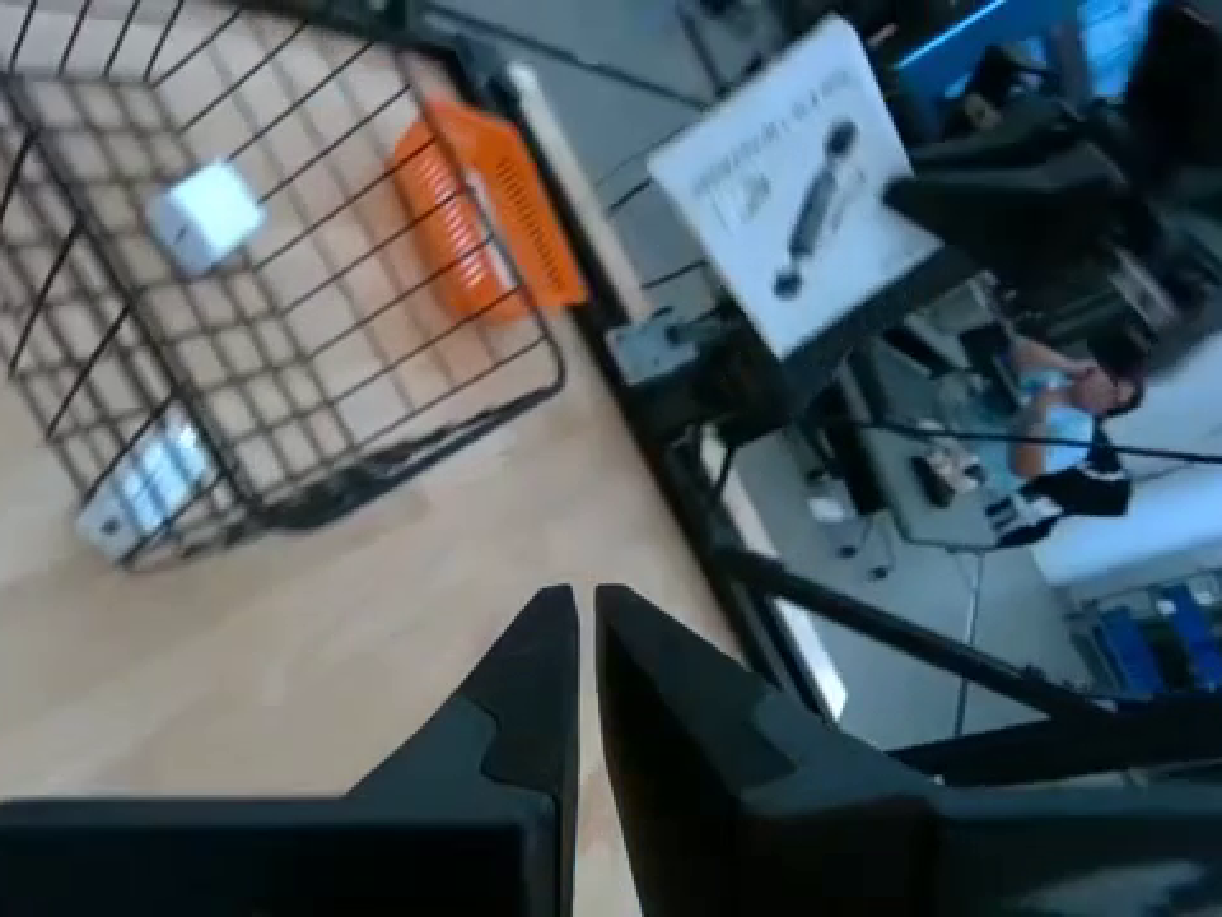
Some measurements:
Where along the depth axis is the packet, counting from the camera? Answer in mm. Answer: 320
What's the actual width across the packet? Answer in mm. Answer: 86
